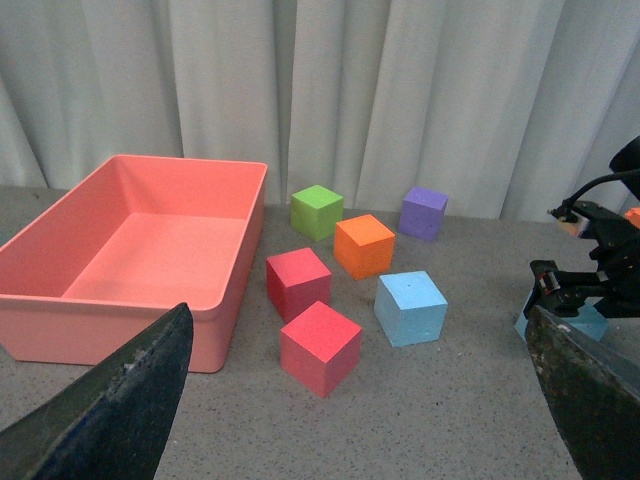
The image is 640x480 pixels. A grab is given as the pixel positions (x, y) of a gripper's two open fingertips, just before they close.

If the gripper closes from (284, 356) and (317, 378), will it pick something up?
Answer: No

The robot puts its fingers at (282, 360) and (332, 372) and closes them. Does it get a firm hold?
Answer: No

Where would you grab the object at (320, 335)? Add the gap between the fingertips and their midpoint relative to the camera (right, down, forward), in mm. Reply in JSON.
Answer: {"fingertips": [[276, 346], [362, 346]], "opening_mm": 90, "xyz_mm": [0, 105, 418]}

